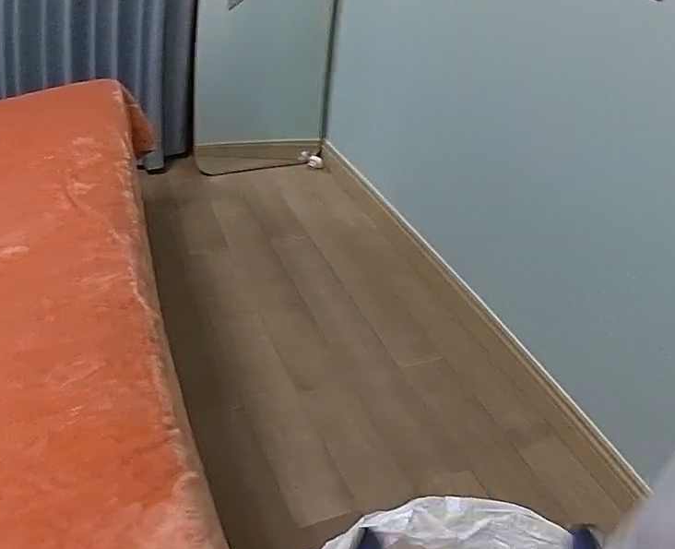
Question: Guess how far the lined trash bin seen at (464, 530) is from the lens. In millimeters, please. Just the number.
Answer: 366

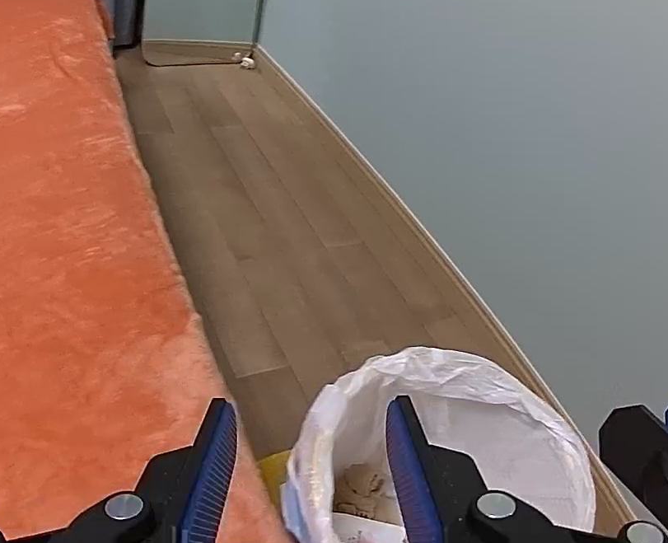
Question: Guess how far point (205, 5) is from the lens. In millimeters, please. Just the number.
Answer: 1814

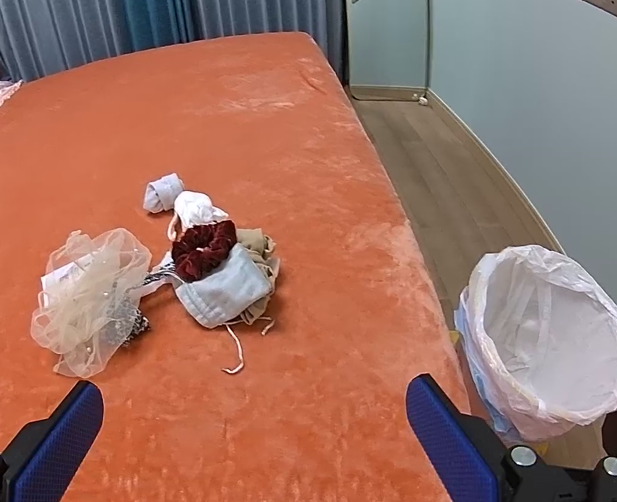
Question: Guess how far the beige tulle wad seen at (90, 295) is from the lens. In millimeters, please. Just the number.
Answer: 364

